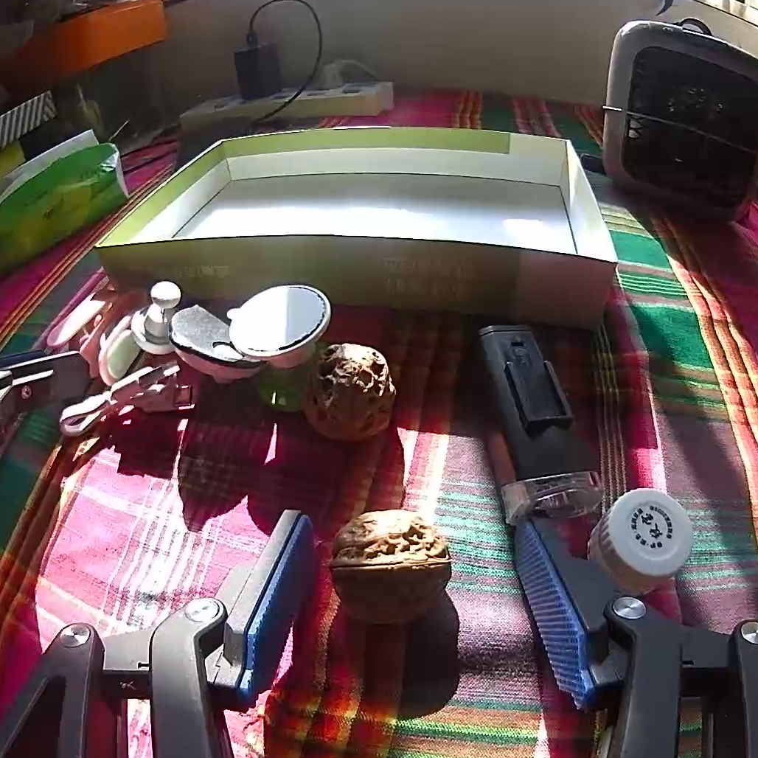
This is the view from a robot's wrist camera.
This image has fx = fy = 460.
[request] How wide is the walnut near (x=390, y=562), for grasping purposes, in mm? Tell me briefly.
[reply] Roughly 29 mm.
[request] How far are the walnut near (x=390, y=562) and the white cap near (x=640, y=542) from each other, in mm? Tell me briefly.
[reply] roughly 65 mm
